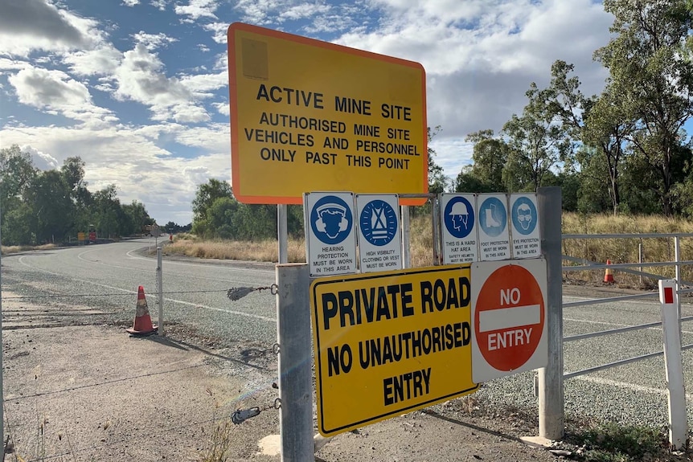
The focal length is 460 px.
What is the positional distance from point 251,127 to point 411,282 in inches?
54.9

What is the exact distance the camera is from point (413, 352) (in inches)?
113

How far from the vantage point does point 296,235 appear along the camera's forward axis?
32000 millimetres

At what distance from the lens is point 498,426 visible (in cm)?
357

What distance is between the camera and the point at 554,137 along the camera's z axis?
3319 centimetres

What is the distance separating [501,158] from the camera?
135 feet

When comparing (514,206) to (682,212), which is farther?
(682,212)

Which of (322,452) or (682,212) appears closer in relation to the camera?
(322,452)

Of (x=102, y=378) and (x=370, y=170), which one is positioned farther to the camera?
(x=102, y=378)

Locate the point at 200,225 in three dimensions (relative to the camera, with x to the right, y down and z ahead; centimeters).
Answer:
(-2067, -80, 6450)

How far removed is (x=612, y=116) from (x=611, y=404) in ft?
69.9

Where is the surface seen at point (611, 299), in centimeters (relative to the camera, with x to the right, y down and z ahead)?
(231, 60, 397)

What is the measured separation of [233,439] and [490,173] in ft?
136

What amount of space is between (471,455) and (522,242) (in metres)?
1.53

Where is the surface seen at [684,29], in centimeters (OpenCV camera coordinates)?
(1520, -907, 2047)

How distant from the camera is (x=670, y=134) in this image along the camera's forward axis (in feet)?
71.4

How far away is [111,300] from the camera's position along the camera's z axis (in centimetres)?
1116

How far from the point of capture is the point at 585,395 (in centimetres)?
425

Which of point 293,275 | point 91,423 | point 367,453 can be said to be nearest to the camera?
point 293,275

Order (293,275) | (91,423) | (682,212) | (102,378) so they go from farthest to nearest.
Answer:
(682,212) > (102,378) > (91,423) > (293,275)

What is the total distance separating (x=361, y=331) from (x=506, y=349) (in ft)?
4.10

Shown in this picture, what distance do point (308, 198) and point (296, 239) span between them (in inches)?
991

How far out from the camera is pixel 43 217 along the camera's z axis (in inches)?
2985
